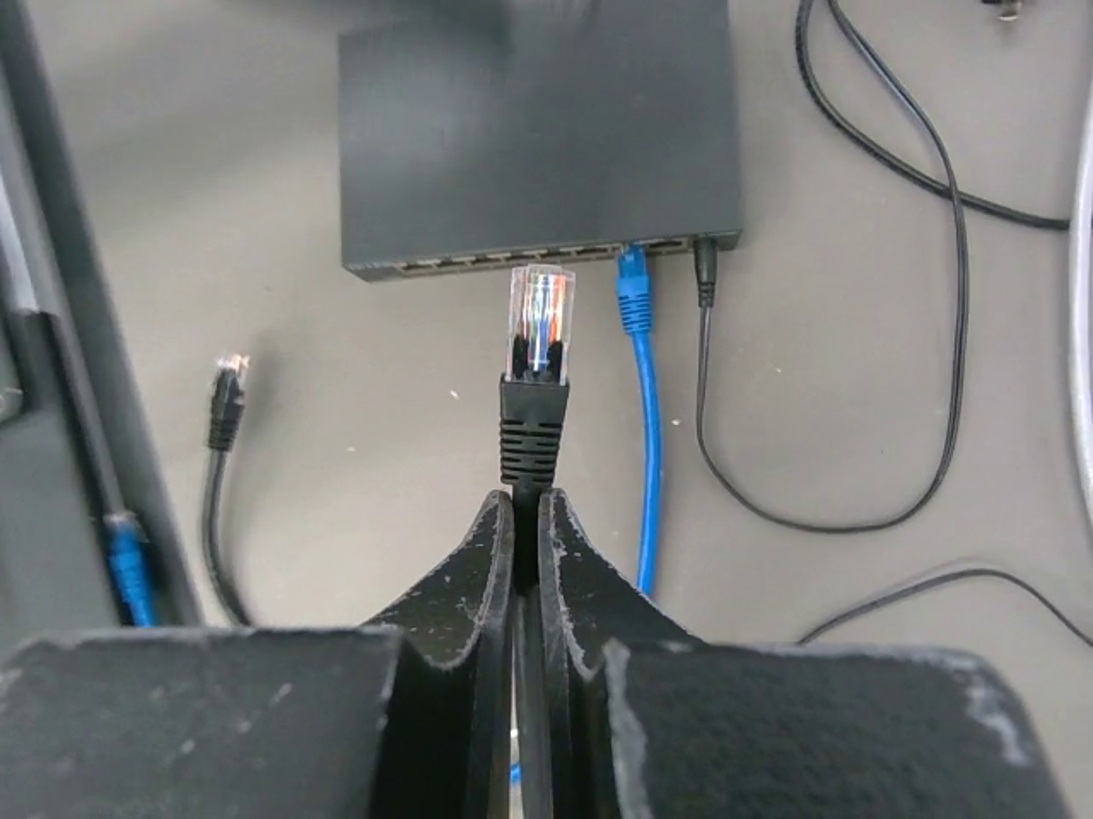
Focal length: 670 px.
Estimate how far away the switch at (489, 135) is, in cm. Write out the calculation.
Actual size ≈ 15.9 cm
Edges: (339, 149), (737, 114)
Size in the image = √((737 - 339)² + (149 - 114)²) = 400 px
Distance from the camera = focal length · actual size / size in the image = 670 · 15.9 / 400 = 26.6 cm
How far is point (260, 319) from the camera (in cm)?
30.0
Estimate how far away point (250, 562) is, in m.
0.29
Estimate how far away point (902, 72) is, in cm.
26.5
